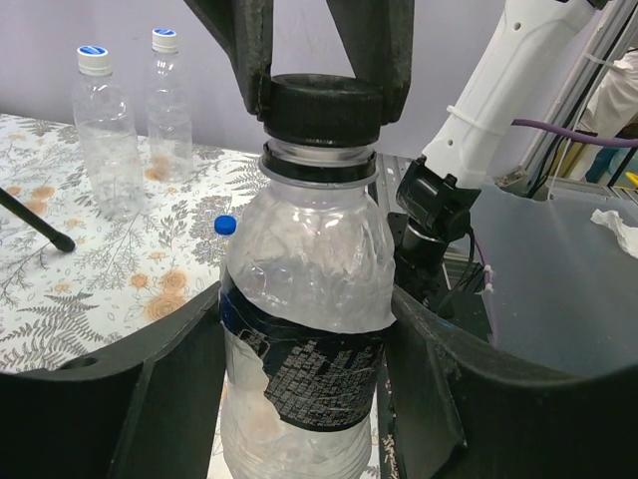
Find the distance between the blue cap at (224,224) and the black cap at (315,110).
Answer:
46.6 centimeters
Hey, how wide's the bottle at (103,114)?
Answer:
6.4 centimeters
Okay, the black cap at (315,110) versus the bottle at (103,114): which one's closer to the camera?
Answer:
the black cap
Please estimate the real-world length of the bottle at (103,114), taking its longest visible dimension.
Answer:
21.8 centimeters
